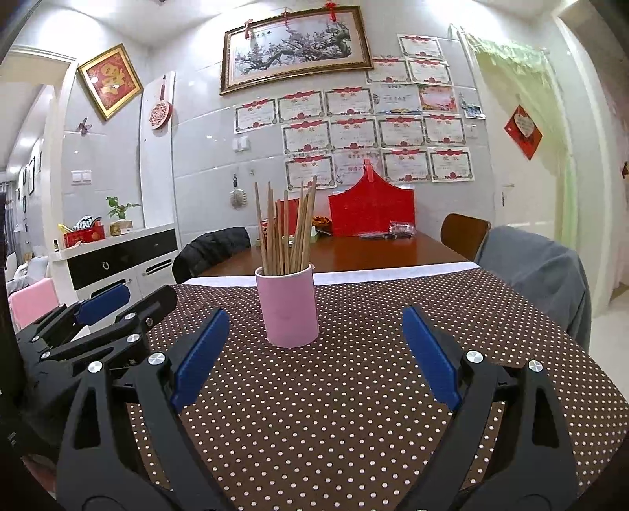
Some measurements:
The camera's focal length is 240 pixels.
The range from the camera to the spot at pixel (223, 183) is 1.39 m.
The picture puts the spot at pixel (399, 383) at a depth of 0.22 m.
Along the camera's viewing axis, the spot at pixel (210, 88) is 1.27 m out.
From the viewpoint of this photo, the spot at pixel (220, 179) is 1.38 m away.
The distance between the lens and the spot at pixel (515, 155) is 1.16 m.
